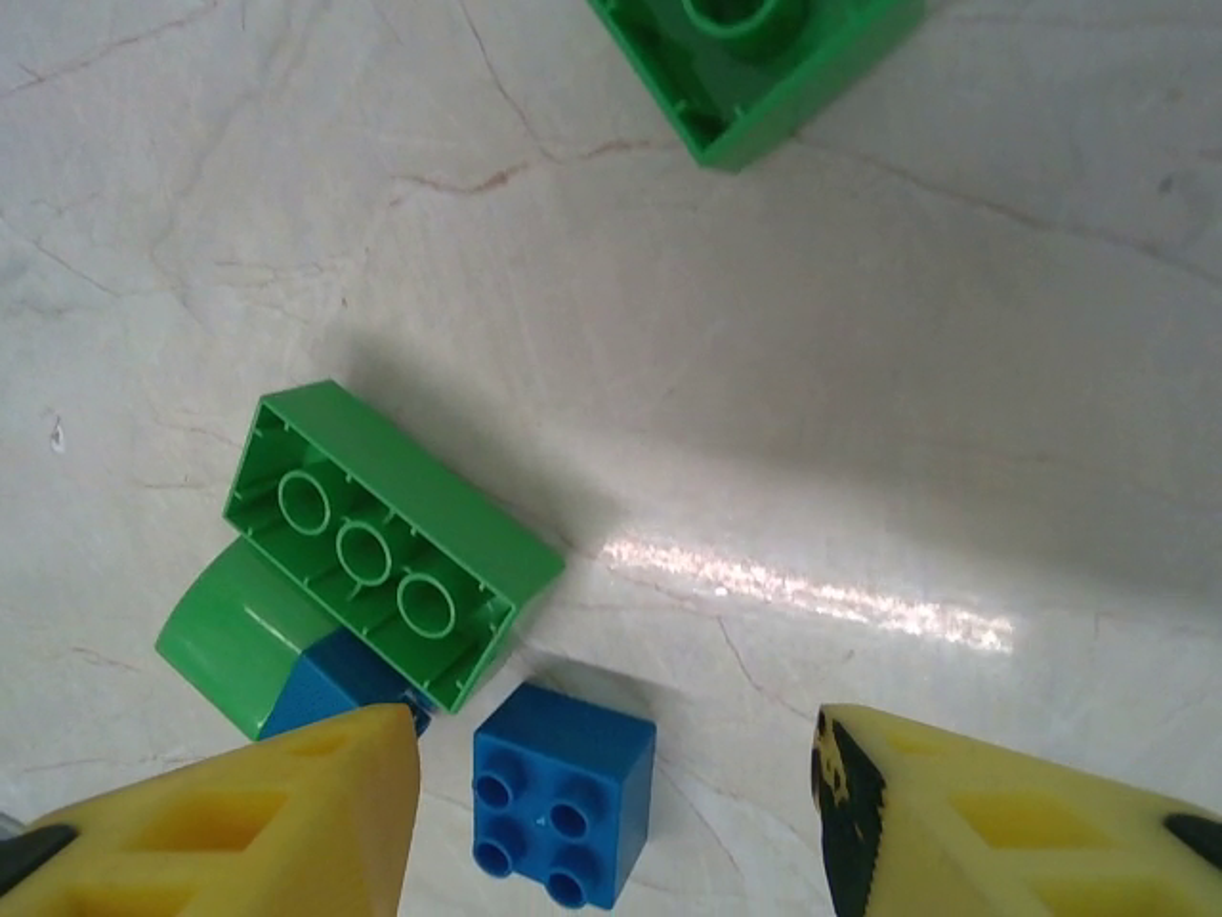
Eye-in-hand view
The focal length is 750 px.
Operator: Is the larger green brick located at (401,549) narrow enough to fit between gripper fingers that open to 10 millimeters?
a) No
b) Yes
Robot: a
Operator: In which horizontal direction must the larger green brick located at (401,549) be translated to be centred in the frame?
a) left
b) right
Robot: b
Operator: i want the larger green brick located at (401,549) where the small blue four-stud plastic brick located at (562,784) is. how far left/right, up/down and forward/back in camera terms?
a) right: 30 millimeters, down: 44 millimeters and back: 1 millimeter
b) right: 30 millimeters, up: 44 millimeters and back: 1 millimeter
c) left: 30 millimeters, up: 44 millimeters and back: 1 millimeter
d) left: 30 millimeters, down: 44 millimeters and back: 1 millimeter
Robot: a
